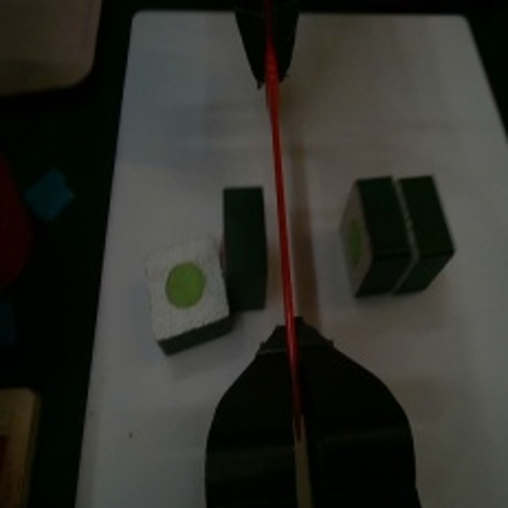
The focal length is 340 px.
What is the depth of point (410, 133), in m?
0.226
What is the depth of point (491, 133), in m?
0.230
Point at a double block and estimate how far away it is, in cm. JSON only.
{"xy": [399, 234], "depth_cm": 16.1}
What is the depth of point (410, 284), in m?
0.180
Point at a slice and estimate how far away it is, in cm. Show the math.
Location: (243, 238)
Edges: (225, 249), (267, 249)
Size in pixels = 267 - 225 = 42 px
Real size ≈ 1.9 cm
Depth = focal length * real size / size in pixels = 340 * 1.9 / 42 = 15.4 cm
